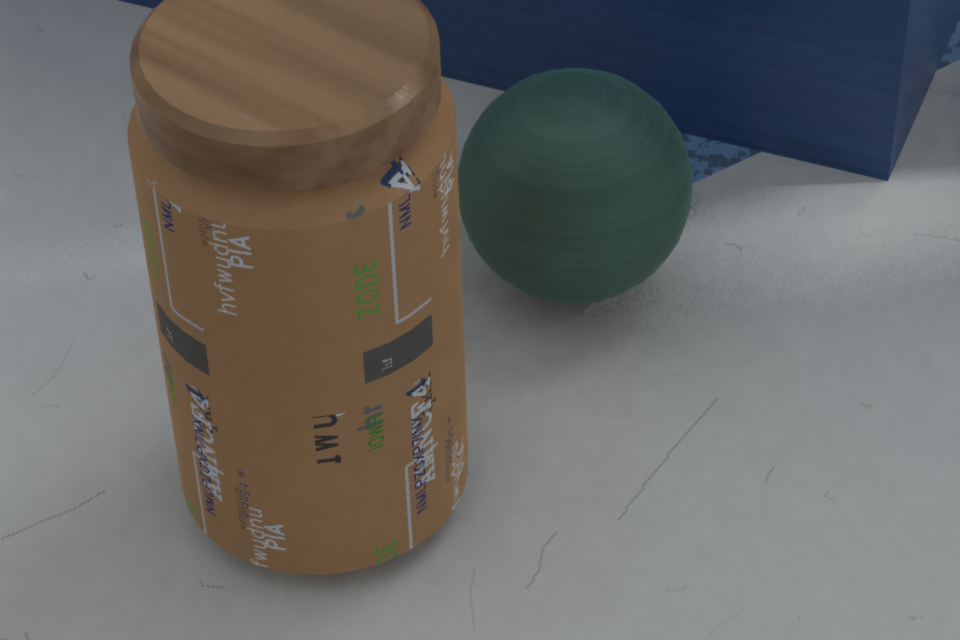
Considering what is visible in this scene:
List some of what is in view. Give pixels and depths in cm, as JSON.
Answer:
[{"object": "jar", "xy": [304, 272], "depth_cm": 46.2}]

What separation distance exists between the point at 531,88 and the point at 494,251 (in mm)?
39

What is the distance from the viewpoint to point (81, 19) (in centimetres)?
68.2

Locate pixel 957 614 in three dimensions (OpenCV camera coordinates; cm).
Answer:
(10.3, 6.3, 51.8)

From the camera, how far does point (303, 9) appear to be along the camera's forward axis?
1.545ft

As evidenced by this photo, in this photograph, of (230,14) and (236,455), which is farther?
(236,455)

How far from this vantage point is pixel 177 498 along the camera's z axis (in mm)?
548

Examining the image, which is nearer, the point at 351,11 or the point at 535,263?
the point at 351,11

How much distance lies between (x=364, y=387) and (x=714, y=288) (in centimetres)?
13.7

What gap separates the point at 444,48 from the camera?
65.2 centimetres

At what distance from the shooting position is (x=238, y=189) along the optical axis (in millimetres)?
453

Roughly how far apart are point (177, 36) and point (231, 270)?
0.153 feet

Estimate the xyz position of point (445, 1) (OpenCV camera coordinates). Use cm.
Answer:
(-0.9, -8.5, 64.1)

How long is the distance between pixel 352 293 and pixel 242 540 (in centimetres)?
8.0

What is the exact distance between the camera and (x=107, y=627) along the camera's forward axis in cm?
52.1

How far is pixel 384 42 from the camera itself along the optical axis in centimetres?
46.2

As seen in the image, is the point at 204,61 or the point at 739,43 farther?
the point at 739,43

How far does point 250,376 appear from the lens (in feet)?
1.584
